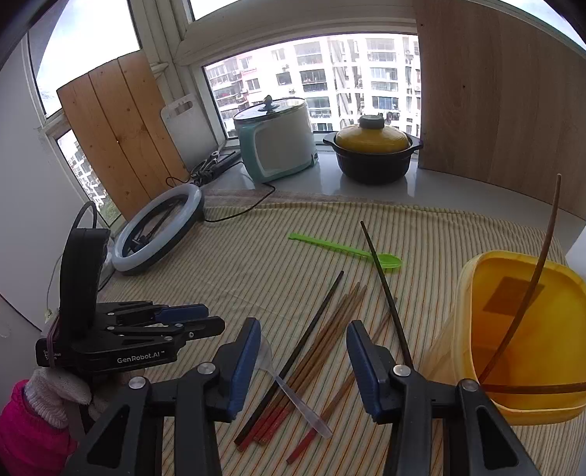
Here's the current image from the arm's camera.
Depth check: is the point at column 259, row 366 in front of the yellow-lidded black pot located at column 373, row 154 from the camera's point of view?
yes

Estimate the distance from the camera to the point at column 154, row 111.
19.8 inches

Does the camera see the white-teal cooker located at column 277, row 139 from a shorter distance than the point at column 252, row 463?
no

